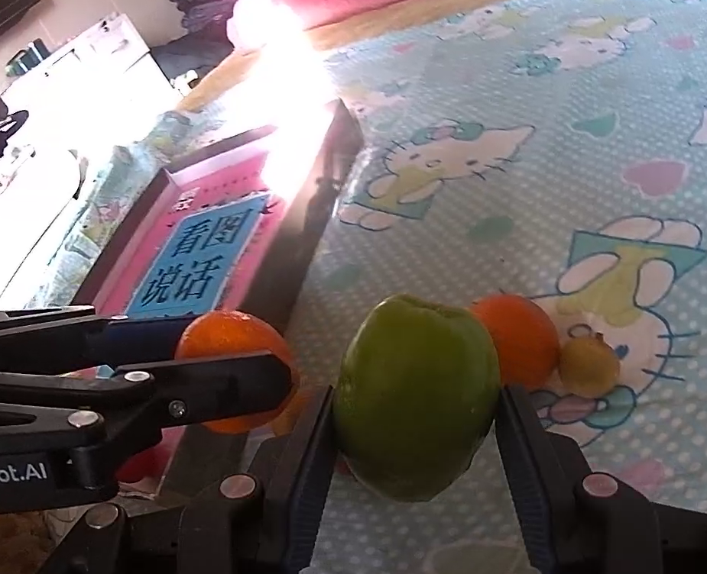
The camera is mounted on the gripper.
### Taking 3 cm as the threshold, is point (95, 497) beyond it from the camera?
Yes

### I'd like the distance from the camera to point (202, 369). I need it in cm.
12.6 cm

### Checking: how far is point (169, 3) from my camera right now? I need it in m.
1.909 m

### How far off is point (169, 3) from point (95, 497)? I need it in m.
2.497 m

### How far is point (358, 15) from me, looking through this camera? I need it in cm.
68.3 cm

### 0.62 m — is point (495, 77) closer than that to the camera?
Yes

